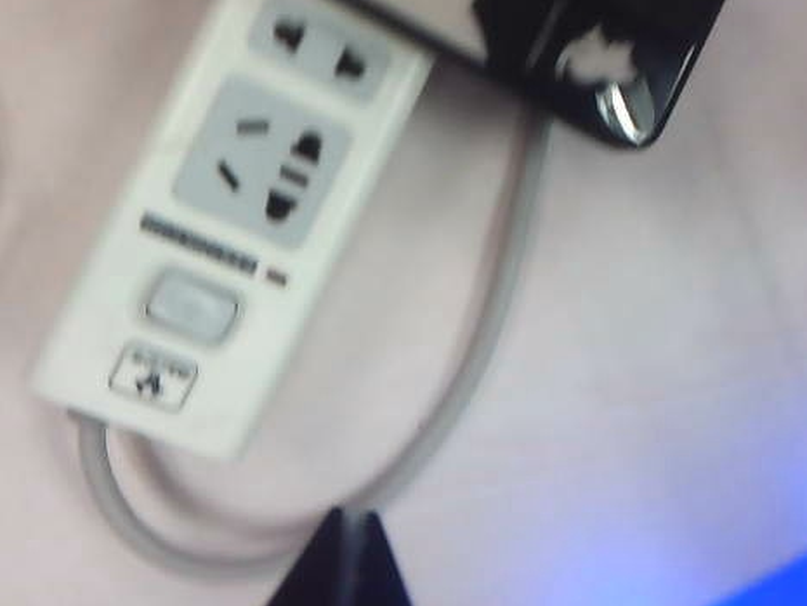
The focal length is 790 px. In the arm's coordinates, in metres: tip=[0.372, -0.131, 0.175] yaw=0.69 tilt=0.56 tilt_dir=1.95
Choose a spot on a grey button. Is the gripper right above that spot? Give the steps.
Grey button: at (191, 308)
Spot straight below the gripper: (309, 344)
Offset right in the picture ≈ -0.031 m
Offset up in the picture ≈ 0.015 m
Picture right, in the arm's axes = (cos(yaw), sin(yaw)) = (cos(0.69), sin(0.69)) = (0.771, 0.637)
Picture up, in the arm's axes = (-sin(yaw), cos(yaw)) = (-0.637, 0.771)
Move = offset right × picture right + offset up × picture up = -0.031 × (0.771, 0.637) + 0.015 × (-0.637, 0.771) = (-0.033, -0.008) m
New position = tip + move = (0.372, -0.131) + (-0.033, -0.008) = (0.339, -0.139) m
Length of the move = √((-0.033)² + (-0.008)²) = 0.034 m
Lined up (within 0.02 m)? 0.034 ≥ 0.02, so no
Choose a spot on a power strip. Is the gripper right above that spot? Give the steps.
Power strip: at (233, 233)
Spot straight below the gripper: (309, 344)
Offset right in the picture ≈ -0.021 m
Offset up in the picture ≈ 0.033 m
Picture right, in the arm's axes = (cos(yaw), sin(yaw)) = (cos(0.69), sin(0.69)) = (0.771, 0.637)
Picture up, in the arm's axes = (-sin(yaw), cos(yaw)) = (-0.637, 0.771)
Move = offset right × picture right + offset up × picture up = -0.021 × (0.771, 0.637) + 0.033 × (-0.637, 0.771) = (-0.037, 0.012) m
New position = tip + move = (0.372, -0.131) + (-0.037, 0.012) = (0.335, -0.119) m
Length of the move = √((-0.037)² + 0.012²) = 0.039 m
Lined up (within 0.02 m)? 0.039 ≥ 0.02, so no
